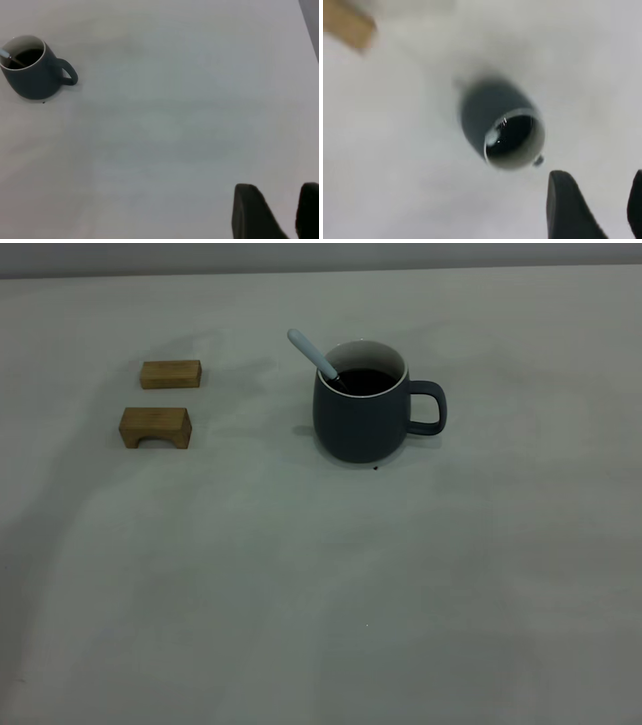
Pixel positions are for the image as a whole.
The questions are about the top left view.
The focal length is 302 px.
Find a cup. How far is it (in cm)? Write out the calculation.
Pixel: (32, 77)
Opposite edges: (9, 84), (54, 54)
Size in the image = sqrt((54 - 9)^2 + (84 - 54)^2) = 54 px
Physical size: about 9.4 cm
Depth = focal length * physical size / size in the image = 302 * 9.4 / 54 = 52.6 cm
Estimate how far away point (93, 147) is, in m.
0.513
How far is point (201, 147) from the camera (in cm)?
51.1
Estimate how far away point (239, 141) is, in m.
0.514
